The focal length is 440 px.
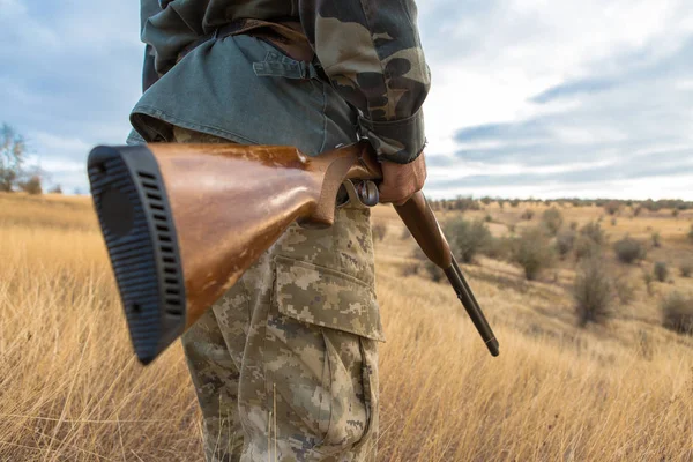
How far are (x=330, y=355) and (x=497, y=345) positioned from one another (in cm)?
183

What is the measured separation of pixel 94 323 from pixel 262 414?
200cm

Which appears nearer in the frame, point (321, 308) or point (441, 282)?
point (321, 308)

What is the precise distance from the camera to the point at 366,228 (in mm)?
1380

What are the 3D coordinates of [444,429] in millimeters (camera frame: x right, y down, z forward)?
(555, 1127, 2514)

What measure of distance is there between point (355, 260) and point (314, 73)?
0.55 metres

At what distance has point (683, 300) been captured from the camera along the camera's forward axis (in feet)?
41.8

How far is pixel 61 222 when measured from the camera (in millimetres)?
13578

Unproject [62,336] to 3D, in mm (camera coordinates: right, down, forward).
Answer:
(-1638, 611, 2553)

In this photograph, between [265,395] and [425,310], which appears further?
[425,310]

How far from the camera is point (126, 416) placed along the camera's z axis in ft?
8.06

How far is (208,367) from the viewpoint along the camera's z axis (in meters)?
1.51

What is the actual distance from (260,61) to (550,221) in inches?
1330

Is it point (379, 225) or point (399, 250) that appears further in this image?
point (379, 225)

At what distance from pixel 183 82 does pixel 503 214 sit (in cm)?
4338

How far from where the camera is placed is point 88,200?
25.9m

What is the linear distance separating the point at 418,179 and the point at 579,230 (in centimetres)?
3068

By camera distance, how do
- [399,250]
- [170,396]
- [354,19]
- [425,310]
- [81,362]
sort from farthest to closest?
[399,250]
[425,310]
[170,396]
[81,362]
[354,19]

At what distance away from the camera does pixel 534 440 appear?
101 inches

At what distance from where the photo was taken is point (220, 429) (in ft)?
5.21

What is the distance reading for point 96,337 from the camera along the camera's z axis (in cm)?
306

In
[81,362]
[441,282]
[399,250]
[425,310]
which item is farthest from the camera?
[399,250]

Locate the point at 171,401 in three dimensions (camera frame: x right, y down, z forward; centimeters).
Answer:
(-106, 103, 268)
